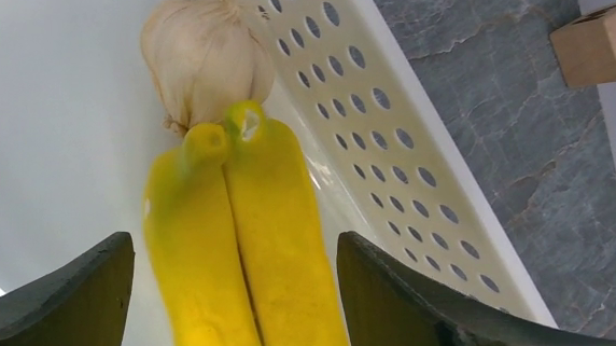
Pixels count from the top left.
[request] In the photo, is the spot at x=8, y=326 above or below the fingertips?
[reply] below
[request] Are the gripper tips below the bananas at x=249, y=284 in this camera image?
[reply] no
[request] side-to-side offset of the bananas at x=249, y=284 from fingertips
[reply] 0.5 cm to the right
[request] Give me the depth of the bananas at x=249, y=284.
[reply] 16.8 cm
